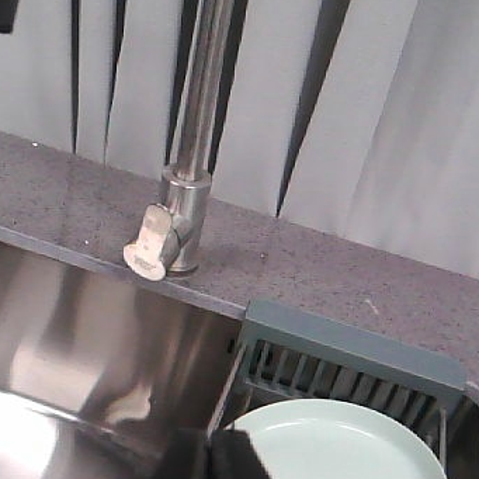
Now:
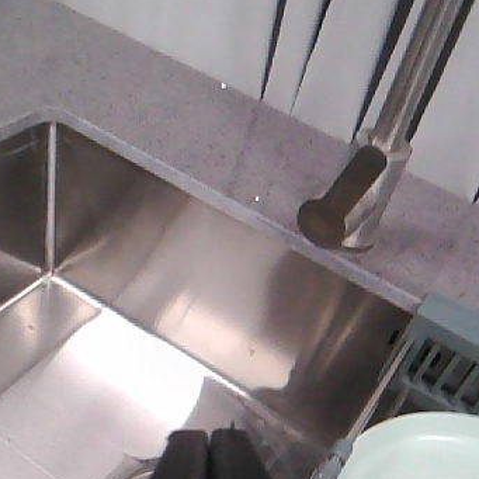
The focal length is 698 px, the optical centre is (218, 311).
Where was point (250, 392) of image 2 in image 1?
[115, 428]
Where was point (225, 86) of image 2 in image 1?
[37, 144]
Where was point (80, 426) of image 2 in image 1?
out of view
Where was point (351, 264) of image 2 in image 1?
[182, 287]
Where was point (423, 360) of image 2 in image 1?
[259, 360]
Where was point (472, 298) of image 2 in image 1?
[289, 298]
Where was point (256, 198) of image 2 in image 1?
[85, 242]
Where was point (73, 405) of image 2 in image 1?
out of view
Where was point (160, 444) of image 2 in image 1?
out of view
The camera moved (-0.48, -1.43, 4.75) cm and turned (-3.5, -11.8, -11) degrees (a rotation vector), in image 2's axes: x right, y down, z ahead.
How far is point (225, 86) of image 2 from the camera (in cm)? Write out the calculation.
In image 1: (37, 144)
Lens distortion: small
With the camera's turn undone = (37, 144) rotated by (3.5, 11.8, 11) degrees = (221, 86)
Disparity in x = 221 - 225 = -4 px, too small to triangulate
Depth ~ 74.2 cm
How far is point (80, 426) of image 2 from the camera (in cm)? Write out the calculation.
In image 1: out of view, so can't triangulate
Depth ~ 65.8 cm
